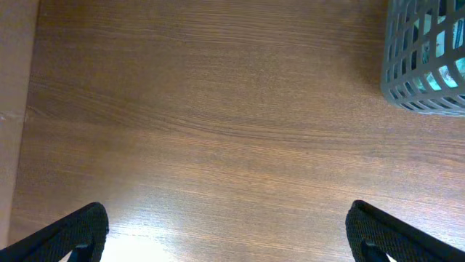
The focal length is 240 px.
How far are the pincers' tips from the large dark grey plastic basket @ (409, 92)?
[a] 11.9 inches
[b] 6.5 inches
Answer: a
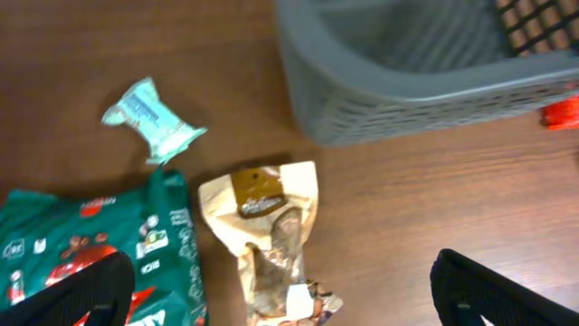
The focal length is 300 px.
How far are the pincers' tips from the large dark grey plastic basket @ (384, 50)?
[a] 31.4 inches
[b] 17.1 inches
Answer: b
